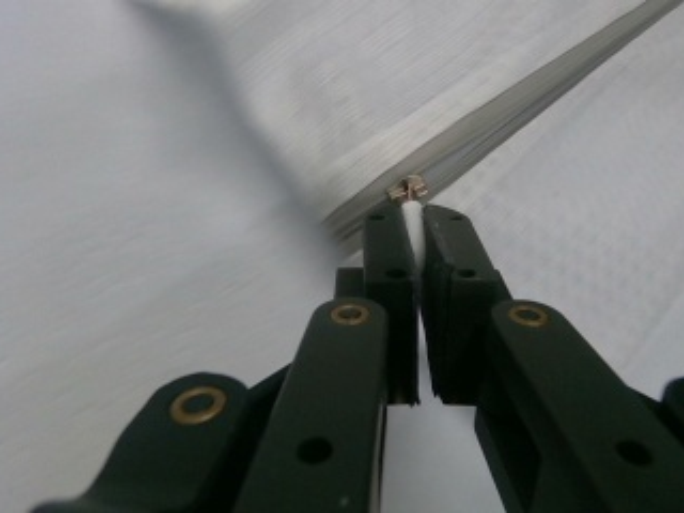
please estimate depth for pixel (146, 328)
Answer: It's roughly 12.1 cm from the lens.
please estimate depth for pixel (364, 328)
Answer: It's roughly 7.4 cm from the lens.
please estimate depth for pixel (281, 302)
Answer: It's roughly 13.0 cm from the lens.
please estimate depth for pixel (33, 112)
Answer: It's roughly 13.5 cm from the lens.
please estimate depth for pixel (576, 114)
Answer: It's roughly 17.5 cm from the lens.
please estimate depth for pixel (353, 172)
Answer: It's roughly 14.5 cm from the lens.
